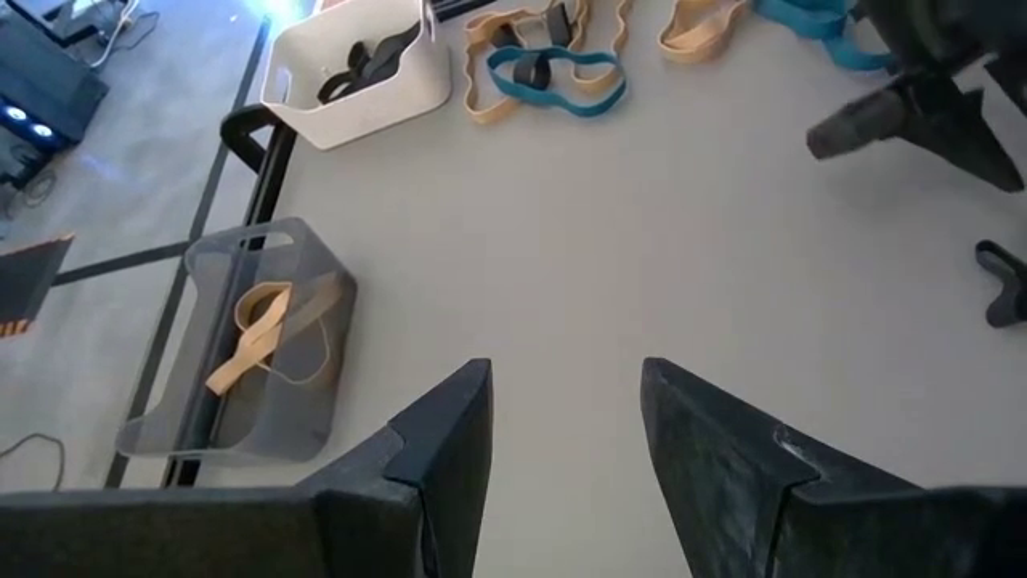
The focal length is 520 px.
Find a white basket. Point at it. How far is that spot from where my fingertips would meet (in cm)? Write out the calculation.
Where the fingertips would meet: at (566, 384), depth ≈ 11.0 cm
White basket: at (312, 47), depth ≈ 62.2 cm
Forward = object depth - fingertip depth = 62.2 - 11.0 = 51.2 cm
Right of the fingertips ≈ -25.9 cm
Down from the fingertips ≈ -31.6 cm
Straight-line distance = √(forward² + right² + down²) = √(51.2² + (-25.9)² + (-31.6)²) = 65.5 cm
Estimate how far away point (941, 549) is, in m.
0.039
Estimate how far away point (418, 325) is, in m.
0.446
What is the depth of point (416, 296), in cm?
46.1
